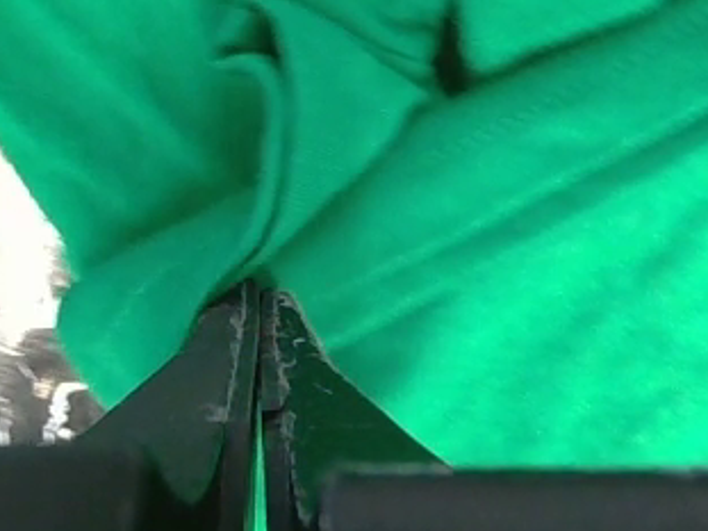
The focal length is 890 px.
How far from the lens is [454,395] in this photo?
0.170 metres

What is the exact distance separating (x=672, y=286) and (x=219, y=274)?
0.288ft

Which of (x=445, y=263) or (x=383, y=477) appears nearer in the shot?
(x=383, y=477)

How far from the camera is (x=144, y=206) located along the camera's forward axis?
0.161m

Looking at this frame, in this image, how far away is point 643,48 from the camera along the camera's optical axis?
0.500 ft

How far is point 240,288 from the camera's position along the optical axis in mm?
143

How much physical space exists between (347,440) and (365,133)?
0.072 metres

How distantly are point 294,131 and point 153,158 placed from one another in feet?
0.100

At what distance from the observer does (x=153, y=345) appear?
150 mm

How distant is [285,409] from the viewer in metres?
0.094

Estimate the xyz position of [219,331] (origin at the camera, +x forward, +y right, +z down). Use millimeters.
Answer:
(121, -18, 9)

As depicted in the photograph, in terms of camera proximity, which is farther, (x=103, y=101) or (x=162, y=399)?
(x=103, y=101)

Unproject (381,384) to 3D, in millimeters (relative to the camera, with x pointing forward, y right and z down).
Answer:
(165, 5, 21)

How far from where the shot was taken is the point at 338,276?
0.500 ft

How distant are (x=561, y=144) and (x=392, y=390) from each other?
0.175 ft

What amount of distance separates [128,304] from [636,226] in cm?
9.3

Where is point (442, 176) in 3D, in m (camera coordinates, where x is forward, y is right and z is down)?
(0.151, 0.015, -0.015)

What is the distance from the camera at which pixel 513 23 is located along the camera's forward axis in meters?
0.144

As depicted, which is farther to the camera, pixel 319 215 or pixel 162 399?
pixel 319 215

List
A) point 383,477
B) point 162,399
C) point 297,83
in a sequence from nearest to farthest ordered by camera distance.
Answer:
point 383,477 → point 162,399 → point 297,83

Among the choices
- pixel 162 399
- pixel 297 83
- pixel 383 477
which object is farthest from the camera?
pixel 297 83

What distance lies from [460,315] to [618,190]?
36 mm

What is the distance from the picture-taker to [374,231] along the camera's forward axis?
0.151 meters
